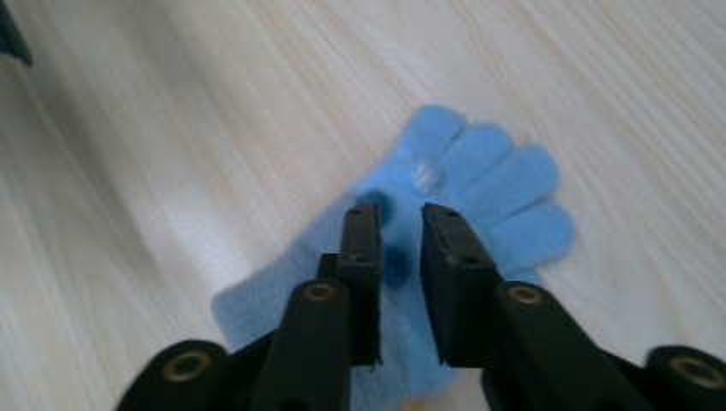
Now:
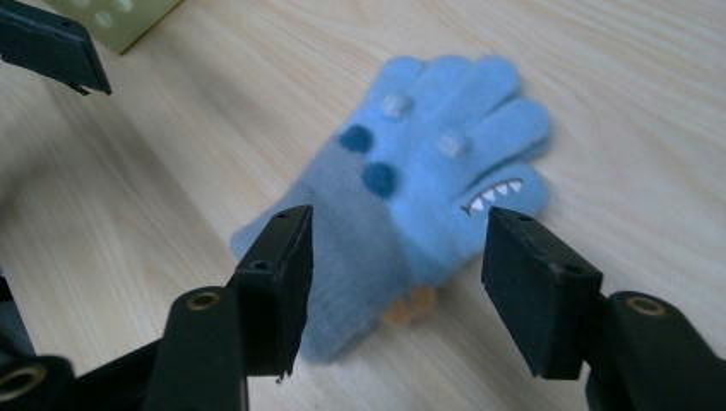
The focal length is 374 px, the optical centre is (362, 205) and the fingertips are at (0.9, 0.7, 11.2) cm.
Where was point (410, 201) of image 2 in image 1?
[416, 288]
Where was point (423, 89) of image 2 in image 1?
[457, 164]
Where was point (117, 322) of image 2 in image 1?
[46, 330]
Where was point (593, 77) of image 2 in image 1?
[621, 191]
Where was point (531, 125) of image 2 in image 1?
[555, 243]
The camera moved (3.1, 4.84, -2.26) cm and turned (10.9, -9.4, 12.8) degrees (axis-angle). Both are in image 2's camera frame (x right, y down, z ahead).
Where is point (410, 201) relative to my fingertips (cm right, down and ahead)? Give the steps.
In image 1: (416, 288)
Lens distortion: small
Without the rotation = (416, 288) rotated by (-10.9, 9.4, -12.8) degrees = (514, 349)
Disparity in y = 349 - 201 = 148 px
Pixels from centre = 349 - 205 = 144 px
Depth = (focal length × move down - pixels from centre × move ahead) / disparity = (374 × 4.84 - 144 × (-2.26)) / 148 = (1810.16 - (-325.44)) / 148 = 2135.6 / 148 = 14.4 cm
Right of the camera = (x - centre x) × depth / focal length = (410 - 362) × 14.4 / 374 = 1.8 cm
Down from the camera = (y - centre y) × depth / focal length = (201 - 205) × 14.4 / 374 = -0.2 cm
Offset = (right, down, depth) - fingertips = (1.8, -0.2, 14.4) - (0.9, 0.7, 11.2) = (0.9, -0.9, 3.2) cm
Would the fingertips close on that exact spot? no
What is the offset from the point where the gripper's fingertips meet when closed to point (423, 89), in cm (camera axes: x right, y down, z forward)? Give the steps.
In image 1: (457, 164)
Lens distortion: small
Without the rotation = (457, 164) rotated by (-10.9, 9.4, -12.8) degrees = (520, 207)
Disparity in y = 207 - 89 = 118 px
Pixels from centre = 207 - 205 = 2 px
Depth = (focal length × move down - pixels from centre × move ahead) / disparity = (374 × 4.84 - 2 × (-2.26)) / 118 = (1810.16 - (-4.52)) / 118 = 1814.68 / 118 = 15.4 cm
Right of the camera = (x - centre x) × depth / focal length = (423 - 362) × 15.4 / 374 = 2.5 cm
Down from the camera = (y - centre y) × depth / focal length = (89 - 205) × 15.4 / 374 = -4.8 cm
Offset = (right, down, depth) - fingertips = (2.5, -4.8, 15.4) - (0.9, 0.7, 11.2) = (1.6, -5.5, 4.2) cm
Would the fingertips close on that exact spot? no
